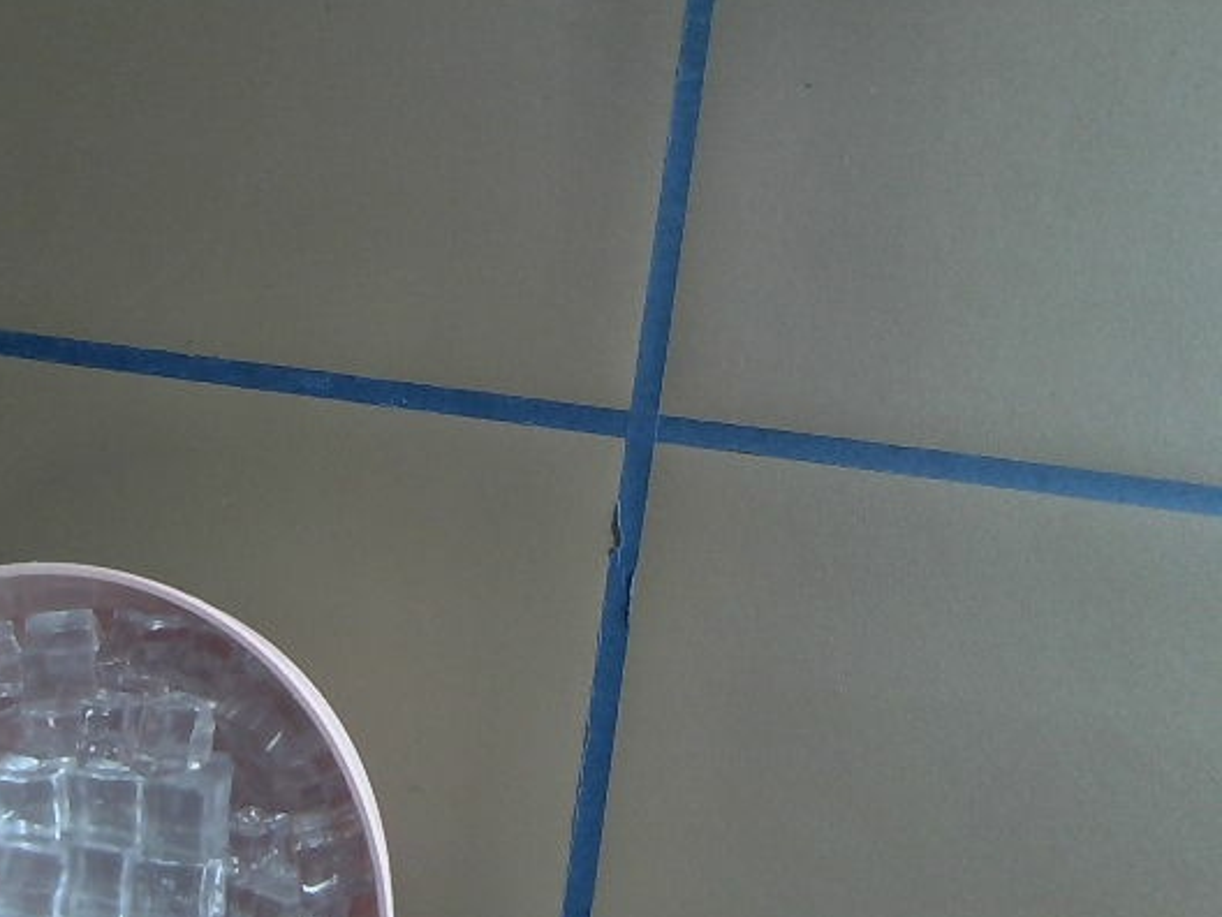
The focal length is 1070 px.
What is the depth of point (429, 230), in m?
0.402
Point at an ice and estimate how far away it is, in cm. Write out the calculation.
Location: (26, 804)
Edges: (24, 756), (24, 834)
Apparent size = 834 − 756 = 78 px
Physical size ≈ 2.4 cm
Distance from the camera = focal length × physical size / apparent size = 1070 × 2.4 / 78 = 32.9 cm
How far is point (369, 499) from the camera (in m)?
0.395
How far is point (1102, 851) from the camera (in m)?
0.361
